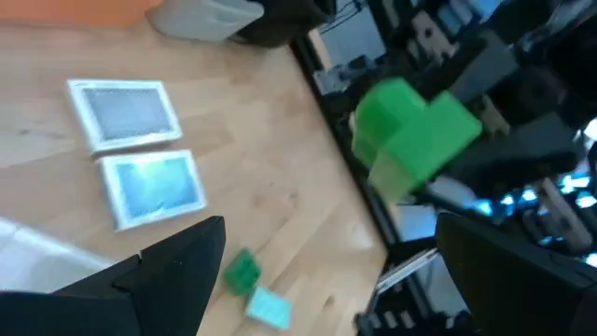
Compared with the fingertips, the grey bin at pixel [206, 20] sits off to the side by thirteen centimetres to the left.
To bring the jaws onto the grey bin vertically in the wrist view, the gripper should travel ten centimetres up.
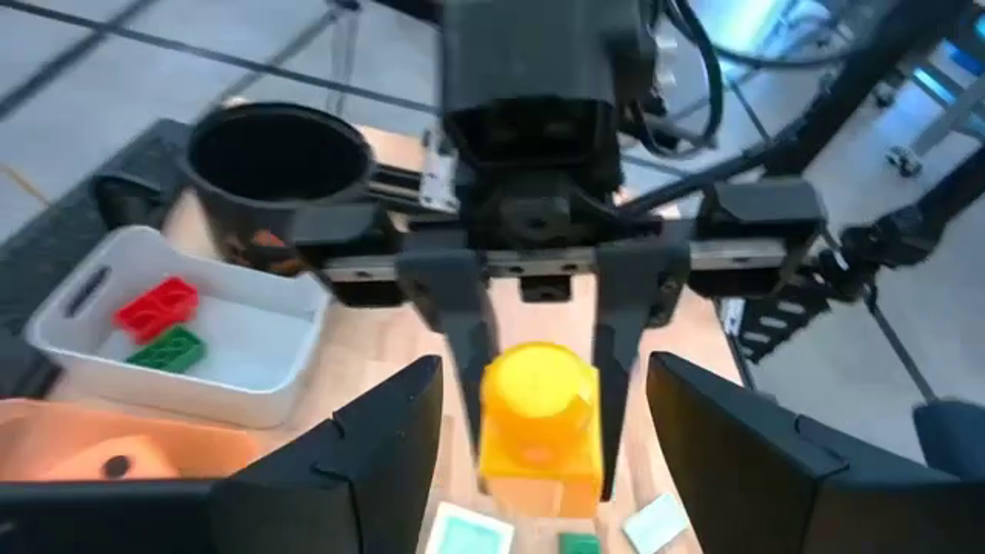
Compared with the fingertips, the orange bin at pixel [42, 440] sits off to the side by thirty-five centimetres to the left.
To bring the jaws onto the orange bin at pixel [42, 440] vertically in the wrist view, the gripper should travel eighteen centimetres down.
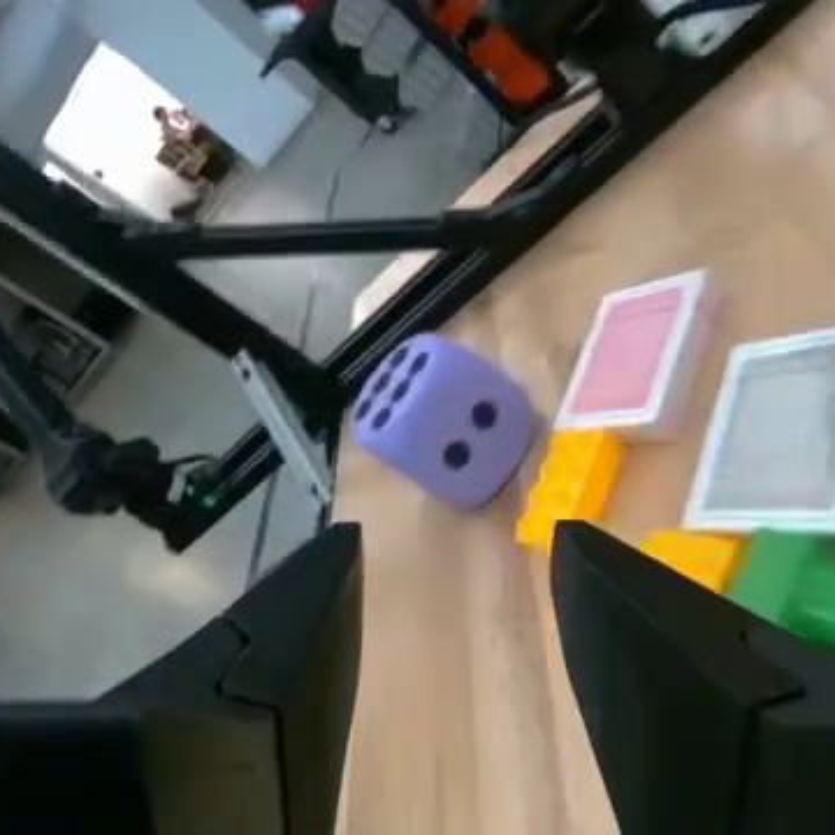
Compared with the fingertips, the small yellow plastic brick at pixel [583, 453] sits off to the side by nine centimetres to the right.
